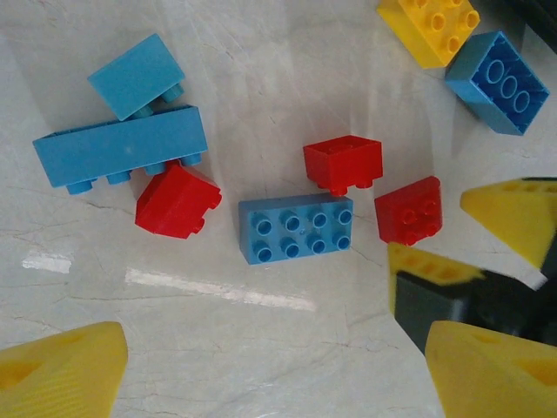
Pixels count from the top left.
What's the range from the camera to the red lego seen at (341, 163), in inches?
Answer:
6.8 in.
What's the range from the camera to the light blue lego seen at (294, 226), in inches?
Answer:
7.3 in.
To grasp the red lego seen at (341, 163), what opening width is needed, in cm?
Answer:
4.1 cm.
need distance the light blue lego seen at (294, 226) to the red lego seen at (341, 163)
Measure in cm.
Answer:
4.2 cm.
